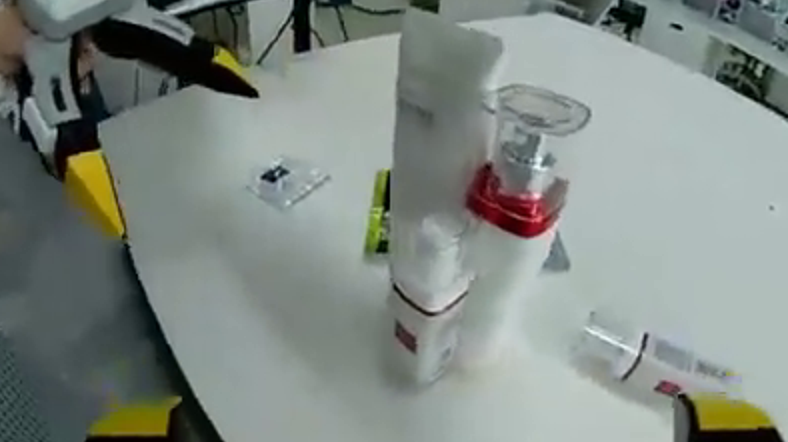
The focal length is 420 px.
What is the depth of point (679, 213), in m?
0.39
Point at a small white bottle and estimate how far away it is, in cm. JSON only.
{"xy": [427, 255], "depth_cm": 16.6}
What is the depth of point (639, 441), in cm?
20.9
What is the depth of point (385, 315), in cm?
27.2
